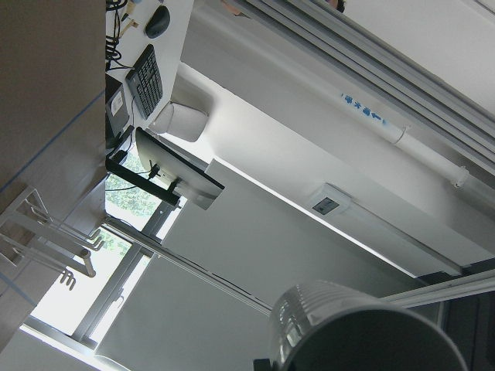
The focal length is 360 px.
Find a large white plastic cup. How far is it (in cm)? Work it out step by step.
Location: (343, 338)
Edges: (270, 326), (437, 326)
Size in pixels = 437 − 270 = 167 px
Physical size ≈ 9.4 cm
Distance from the camera = focal length × physical size ÷ size in pixels = 360 × 9.4 ÷ 167 = 20.3 cm
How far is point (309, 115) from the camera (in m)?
2.495
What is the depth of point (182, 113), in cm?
255.8
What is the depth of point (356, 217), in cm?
282.8
